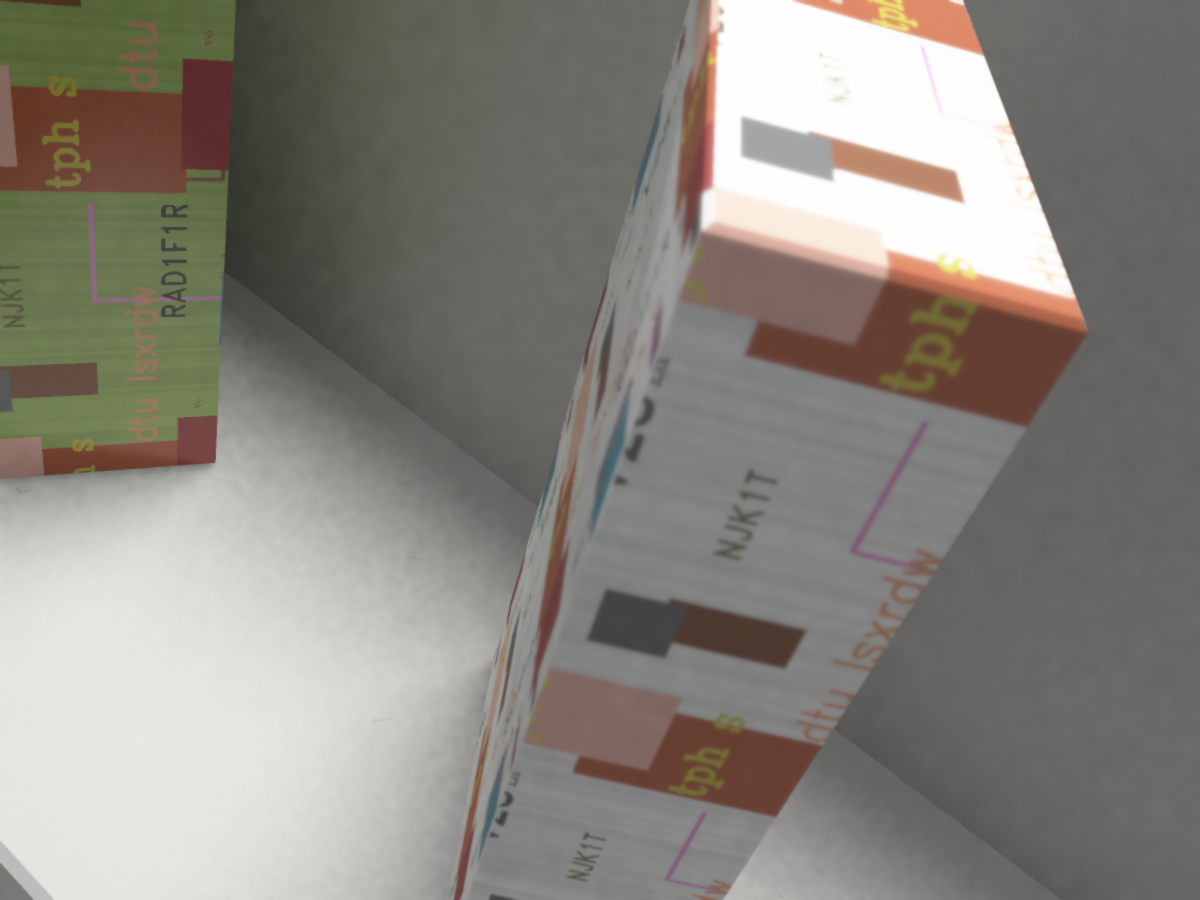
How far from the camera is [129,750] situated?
246 millimetres

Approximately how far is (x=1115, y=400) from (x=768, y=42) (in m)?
0.112

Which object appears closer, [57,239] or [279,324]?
[57,239]

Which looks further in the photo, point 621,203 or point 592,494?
point 621,203

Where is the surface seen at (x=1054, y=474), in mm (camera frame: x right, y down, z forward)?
(87, 5, 230)

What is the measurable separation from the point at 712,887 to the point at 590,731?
1.60 inches

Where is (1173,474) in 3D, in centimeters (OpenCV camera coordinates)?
(10.3, 0.4, 21.6)

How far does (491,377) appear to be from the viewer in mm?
314

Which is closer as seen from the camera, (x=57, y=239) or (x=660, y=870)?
(x=660, y=870)

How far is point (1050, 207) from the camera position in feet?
0.683

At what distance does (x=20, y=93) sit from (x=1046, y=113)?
186mm

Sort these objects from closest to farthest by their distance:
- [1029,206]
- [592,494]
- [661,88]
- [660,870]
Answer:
[1029,206] → [592,494] → [660,870] → [661,88]

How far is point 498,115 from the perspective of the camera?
0.900 ft

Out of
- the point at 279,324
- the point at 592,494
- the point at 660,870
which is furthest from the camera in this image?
the point at 279,324

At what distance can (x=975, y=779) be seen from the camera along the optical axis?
0.899 feet

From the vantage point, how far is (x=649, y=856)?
17.4 centimetres

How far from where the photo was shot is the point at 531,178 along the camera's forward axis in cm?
27.6

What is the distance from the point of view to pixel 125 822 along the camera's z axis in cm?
23.5

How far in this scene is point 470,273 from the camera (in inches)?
11.89

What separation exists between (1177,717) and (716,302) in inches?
6.88

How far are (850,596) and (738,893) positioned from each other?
5.65 inches

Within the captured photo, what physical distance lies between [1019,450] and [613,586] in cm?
12.4

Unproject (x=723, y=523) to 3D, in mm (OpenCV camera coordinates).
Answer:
(13, 8, 129)
